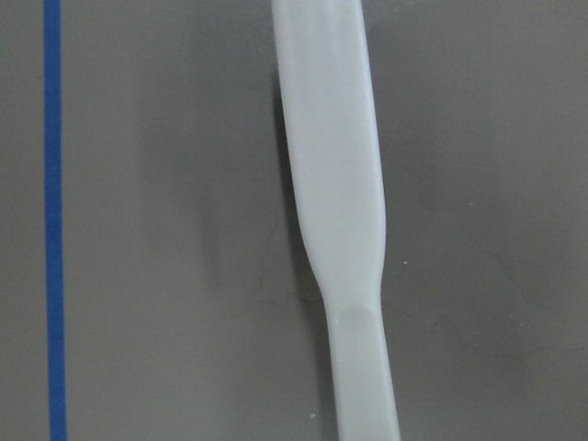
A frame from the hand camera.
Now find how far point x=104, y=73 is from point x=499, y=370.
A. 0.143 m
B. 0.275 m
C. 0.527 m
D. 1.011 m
B. 0.275 m
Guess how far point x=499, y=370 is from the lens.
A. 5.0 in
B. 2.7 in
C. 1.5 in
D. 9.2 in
D. 9.2 in
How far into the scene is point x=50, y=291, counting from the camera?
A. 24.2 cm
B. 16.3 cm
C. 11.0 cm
A. 24.2 cm
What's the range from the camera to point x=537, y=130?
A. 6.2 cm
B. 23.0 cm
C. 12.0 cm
B. 23.0 cm
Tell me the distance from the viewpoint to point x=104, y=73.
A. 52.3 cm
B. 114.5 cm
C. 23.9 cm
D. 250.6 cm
C. 23.9 cm
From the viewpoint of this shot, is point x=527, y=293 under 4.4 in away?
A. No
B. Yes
A. No
